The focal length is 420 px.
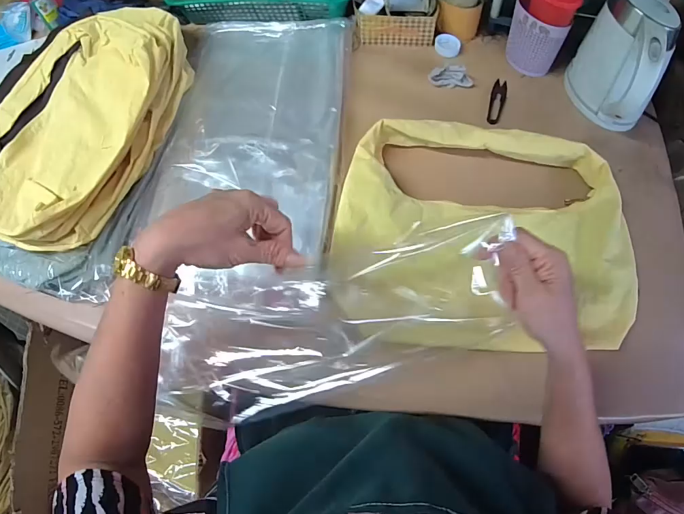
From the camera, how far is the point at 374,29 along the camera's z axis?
0.577 m

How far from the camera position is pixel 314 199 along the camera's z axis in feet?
1.659

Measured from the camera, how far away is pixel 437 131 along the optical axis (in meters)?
0.492

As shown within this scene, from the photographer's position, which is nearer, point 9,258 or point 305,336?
point 305,336

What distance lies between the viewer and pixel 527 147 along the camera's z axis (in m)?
0.484

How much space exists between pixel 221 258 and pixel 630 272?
1.547ft

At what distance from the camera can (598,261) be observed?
0.438 meters

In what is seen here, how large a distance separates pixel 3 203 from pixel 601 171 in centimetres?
78.9

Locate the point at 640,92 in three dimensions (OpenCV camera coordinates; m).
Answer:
(0.393, -0.202, 0.409)

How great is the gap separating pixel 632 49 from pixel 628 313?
346 mm

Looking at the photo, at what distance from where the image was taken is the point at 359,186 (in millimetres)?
478

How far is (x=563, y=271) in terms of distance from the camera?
313 millimetres

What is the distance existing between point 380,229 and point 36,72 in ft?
1.945

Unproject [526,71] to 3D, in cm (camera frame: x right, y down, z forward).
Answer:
(30.3, -29.0, 57.8)

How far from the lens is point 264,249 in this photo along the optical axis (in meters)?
0.334

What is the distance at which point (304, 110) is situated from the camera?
54.9cm

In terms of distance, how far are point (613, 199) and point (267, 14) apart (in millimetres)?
597

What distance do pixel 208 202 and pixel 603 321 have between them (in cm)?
43.9

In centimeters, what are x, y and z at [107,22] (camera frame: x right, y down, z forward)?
(-36.0, -36.2, 50.0)
